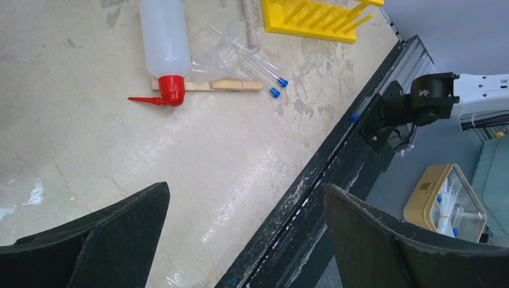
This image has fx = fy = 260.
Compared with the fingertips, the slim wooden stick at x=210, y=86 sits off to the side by 67 mm left.
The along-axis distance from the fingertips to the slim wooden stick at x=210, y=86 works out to 257 mm.
